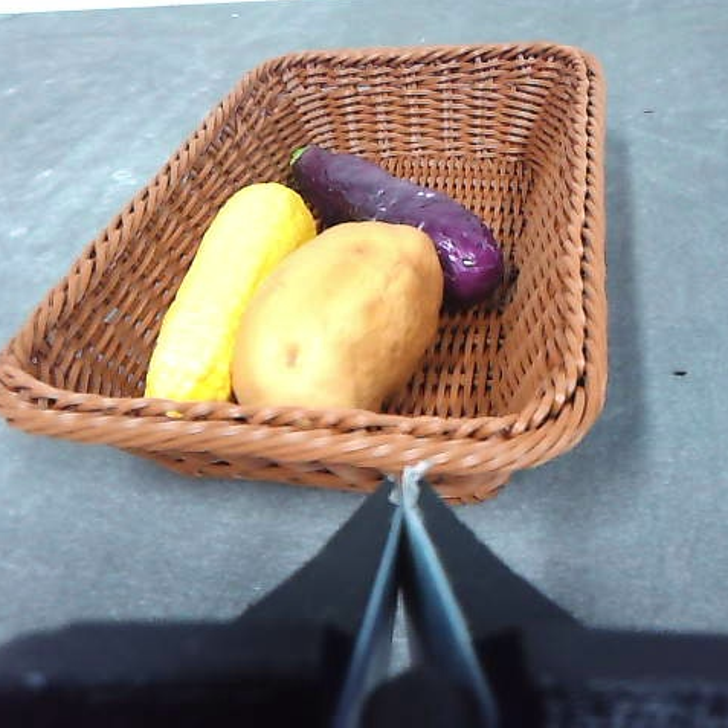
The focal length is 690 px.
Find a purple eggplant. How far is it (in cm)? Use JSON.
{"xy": [347, 186], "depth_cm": 31.2}
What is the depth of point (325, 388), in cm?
21.7
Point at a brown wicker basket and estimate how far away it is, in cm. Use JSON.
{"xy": [493, 124], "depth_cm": 38.9}
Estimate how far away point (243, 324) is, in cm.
23.1
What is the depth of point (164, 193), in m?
0.298
